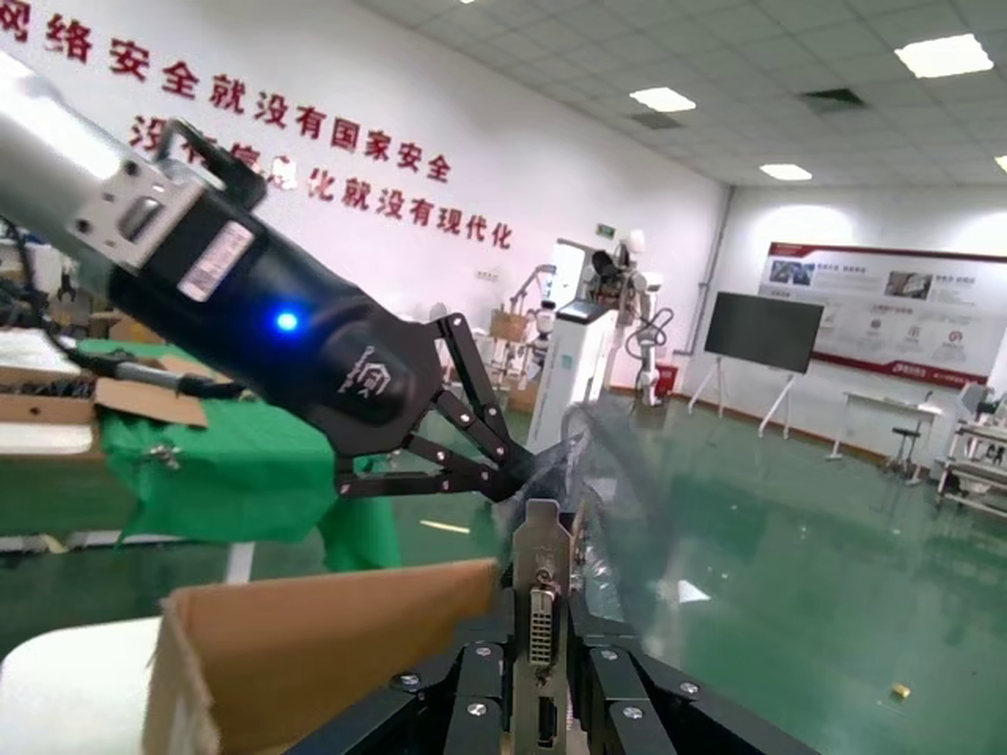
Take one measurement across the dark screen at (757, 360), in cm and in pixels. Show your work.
Real size ≈ 118.5 cm
Edges: (704, 347), (805, 373)
Size in the image = √((805 − 704)² + (373 − 347)²) = 104 px
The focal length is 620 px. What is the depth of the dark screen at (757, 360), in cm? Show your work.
Distance = focal length × real size / size in the image = 620 × 118.5 / 104 = 706.4 cm
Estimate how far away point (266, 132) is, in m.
5.311
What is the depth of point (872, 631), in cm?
269.9
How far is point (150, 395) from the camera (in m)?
1.164
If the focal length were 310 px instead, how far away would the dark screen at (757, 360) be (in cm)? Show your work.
Distance = focal length × real size / size in the image = 310 × 118.5 / 104 = 353.2 cm
